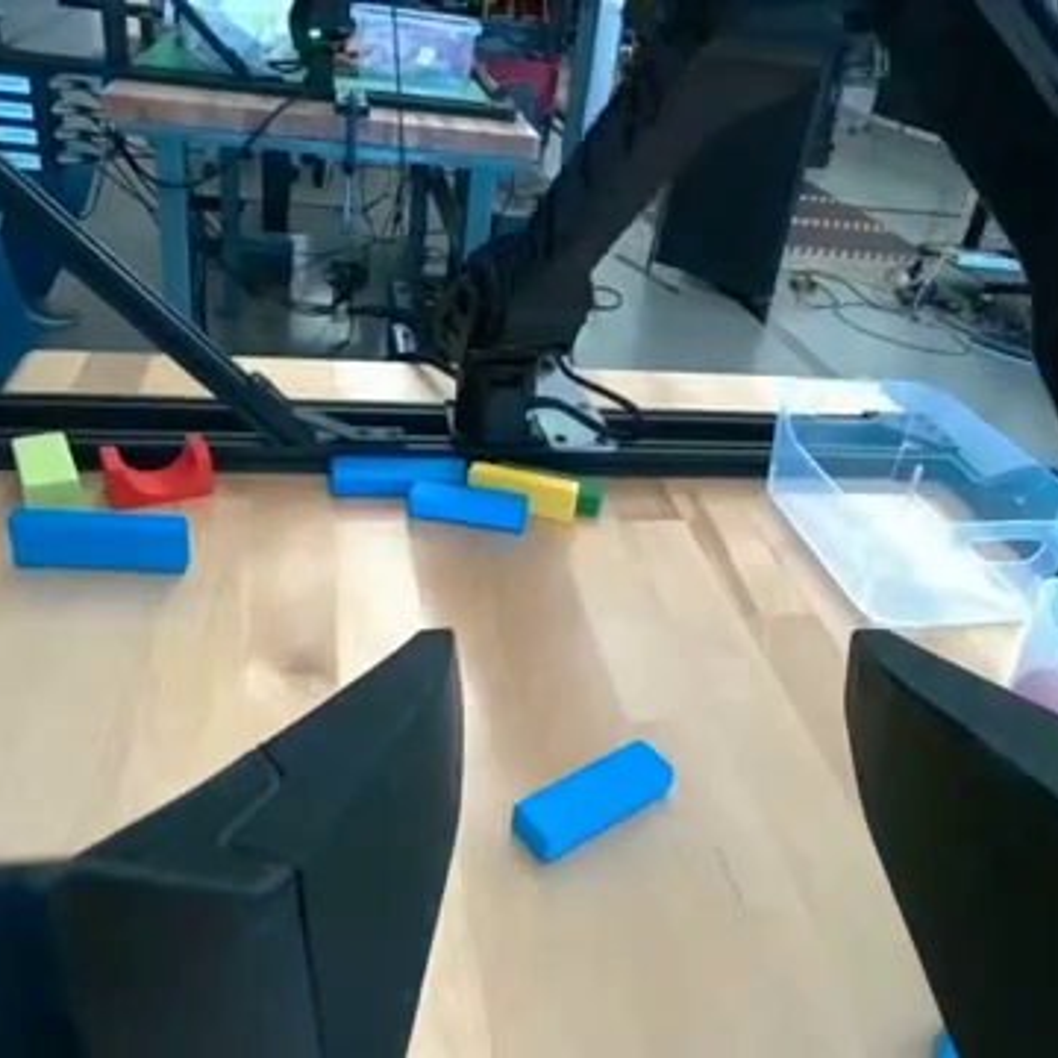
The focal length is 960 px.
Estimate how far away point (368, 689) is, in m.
0.087
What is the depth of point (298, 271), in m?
2.917
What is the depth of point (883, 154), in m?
5.370
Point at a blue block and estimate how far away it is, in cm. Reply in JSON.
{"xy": [571, 809], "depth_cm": 41.2}
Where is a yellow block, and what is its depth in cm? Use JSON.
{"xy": [551, 489], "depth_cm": 63.3}
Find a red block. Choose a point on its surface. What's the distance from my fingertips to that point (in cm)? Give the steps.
Where the fingertips would meet: at (651, 685), depth ≈ 10.9 cm
Red block: at (186, 480), depth ≈ 59.5 cm
Forward = object depth - fingertip depth = 59.5 - 10.9 = 48.6 cm
Right of the fingertips ≈ -24.3 cm
Down from the fingertips ≈ -4.5 cm
Distance = √(forward² + right² + down²) = √(48.6² + (-24.3)² + (-4.5)²) = 54.5 cm
